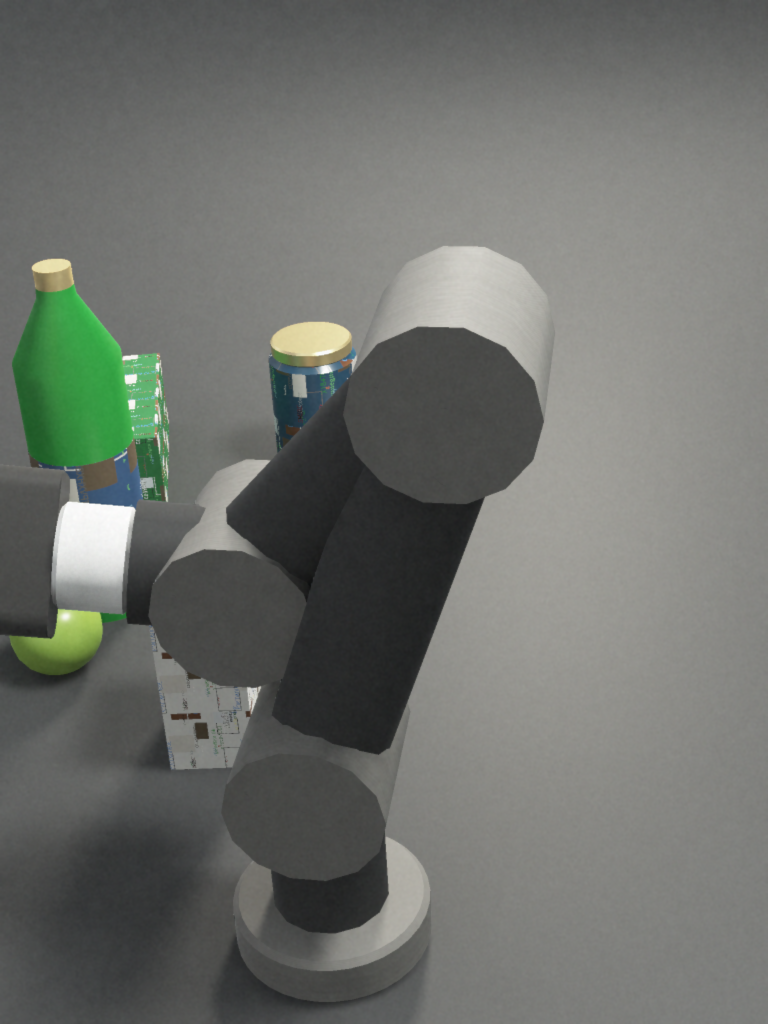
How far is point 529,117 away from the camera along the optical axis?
257.0 cm

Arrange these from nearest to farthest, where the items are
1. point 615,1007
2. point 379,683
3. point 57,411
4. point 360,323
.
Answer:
1. point 379,683
2. point 615,1007
3. point 57,411
4. point 360,323

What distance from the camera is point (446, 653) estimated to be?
1248mm

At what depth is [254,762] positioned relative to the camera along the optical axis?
0.856m

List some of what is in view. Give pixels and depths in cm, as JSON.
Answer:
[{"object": "box", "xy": [149, 422], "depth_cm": 145.0}]

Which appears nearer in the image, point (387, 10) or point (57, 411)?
point (57, 411)

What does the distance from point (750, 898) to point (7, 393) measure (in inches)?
41.82

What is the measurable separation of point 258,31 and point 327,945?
8.654 ft

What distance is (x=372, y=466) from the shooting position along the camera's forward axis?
0.746 metres

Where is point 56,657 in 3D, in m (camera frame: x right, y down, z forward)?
(-0.262, 0.117, 1.212)

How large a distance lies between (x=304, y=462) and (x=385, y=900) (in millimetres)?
316

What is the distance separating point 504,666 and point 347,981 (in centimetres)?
36.4

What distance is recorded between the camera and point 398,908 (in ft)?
3.132

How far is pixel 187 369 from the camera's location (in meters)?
1.755

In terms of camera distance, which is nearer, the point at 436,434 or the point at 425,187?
the point at 436,434

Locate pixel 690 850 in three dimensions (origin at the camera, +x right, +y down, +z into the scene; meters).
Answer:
(0.210, 0.232, 1.036)

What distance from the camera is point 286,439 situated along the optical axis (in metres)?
1.496

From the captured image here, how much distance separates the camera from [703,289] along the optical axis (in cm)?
188.6
